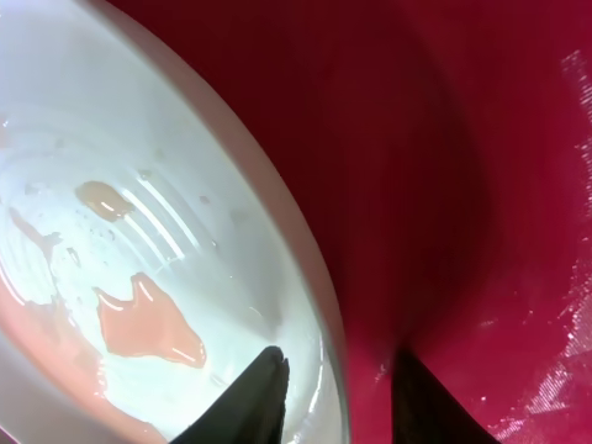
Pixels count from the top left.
[request] Gripper-to-white plate seen at [80, 109] alignment offset, please.
A) 66 mm left, 55 mm up
B) 66 mm left, 55 mm down
C) 66 mm right, 55 mm up
D) 66 mm right, 55 mm down
[reply] A
[request] What's the approach distance from the fingertips to the white plate seen at [80, 109]?
A) 71 mm
B) 15 mm
C) 7 mm
D) 33 mm
[reply] D
